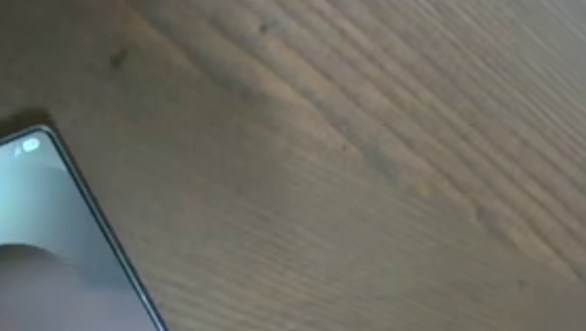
what depth is pixel <106, 281> at
(in inches)
9.5 in
So how far away from us is pixel <129, 256> in this picture? (in inches)
10.2 in
By how much does the camera's distance to pixel <502, 289> exceed its distance to pixel <104, 30>? (in inches)
3.9 in
distance from camera to pixel <540, 241>? (in inches)
15.3 in
Is pixel <146, 129> nearer to the camera than pixel <487, 291>, or the other way round?
pixel <146, 129>
